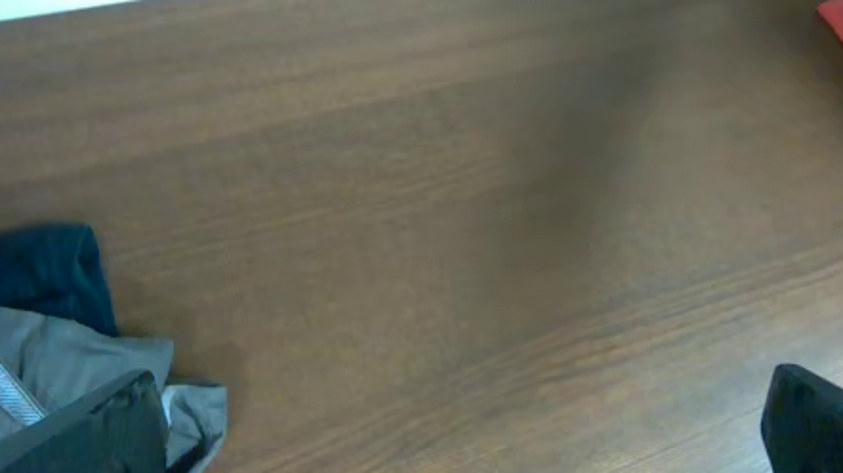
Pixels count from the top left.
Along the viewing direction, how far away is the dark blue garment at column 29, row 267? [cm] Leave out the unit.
41.0
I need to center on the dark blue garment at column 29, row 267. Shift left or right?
left
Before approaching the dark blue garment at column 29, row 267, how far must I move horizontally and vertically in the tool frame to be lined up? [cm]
left 29.3, down 15.9
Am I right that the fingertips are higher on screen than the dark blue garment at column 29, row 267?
no
